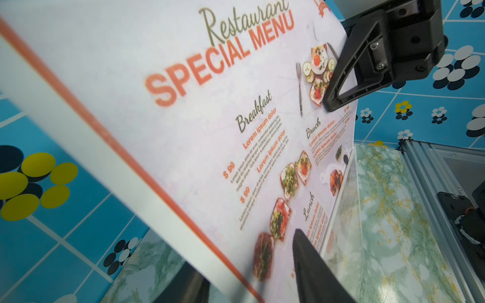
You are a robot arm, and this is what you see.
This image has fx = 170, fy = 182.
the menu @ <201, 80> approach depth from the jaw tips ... 11 millimetres
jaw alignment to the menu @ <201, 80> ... left: 21 millimetres and up: 78 millimetres
